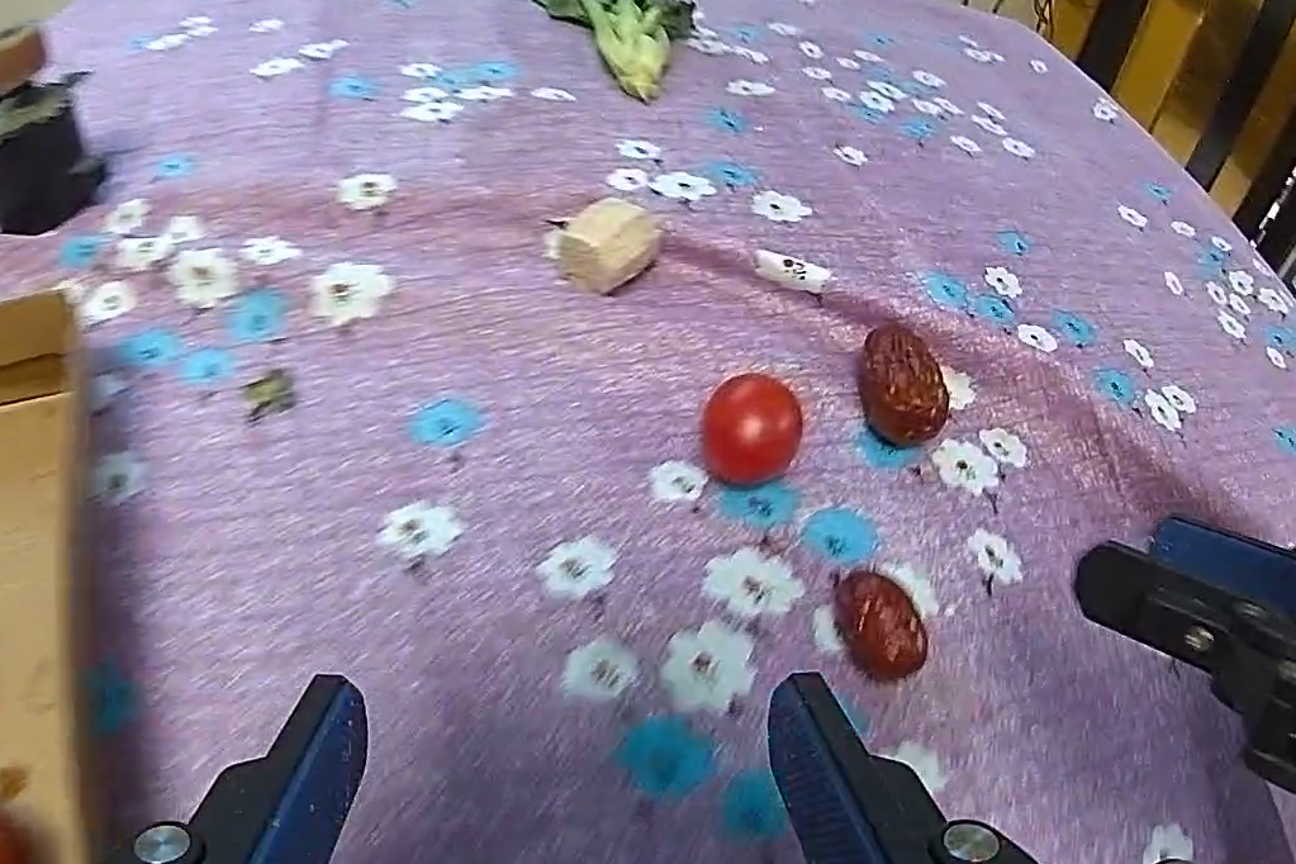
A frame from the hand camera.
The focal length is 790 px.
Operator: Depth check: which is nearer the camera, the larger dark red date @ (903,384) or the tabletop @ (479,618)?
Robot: The tabletop.
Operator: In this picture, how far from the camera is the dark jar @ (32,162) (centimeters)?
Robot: 25.9 cm.
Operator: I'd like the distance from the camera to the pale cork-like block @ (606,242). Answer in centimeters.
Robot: 25.4 cm.
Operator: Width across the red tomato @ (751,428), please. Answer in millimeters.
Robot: 30 mm.
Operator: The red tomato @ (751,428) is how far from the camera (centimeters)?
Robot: 21.2 cm.
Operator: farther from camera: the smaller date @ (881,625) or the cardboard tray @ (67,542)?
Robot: The smaller date.
